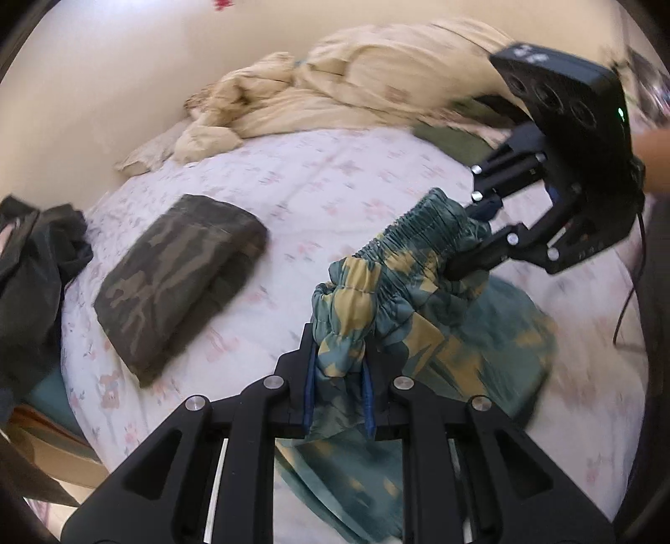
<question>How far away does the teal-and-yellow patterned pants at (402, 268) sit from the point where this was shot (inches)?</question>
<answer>5.9 in</answer>
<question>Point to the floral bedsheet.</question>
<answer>(318, 176)</answer>
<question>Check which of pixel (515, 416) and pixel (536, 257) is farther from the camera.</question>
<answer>pixel (515, 416)</answer>
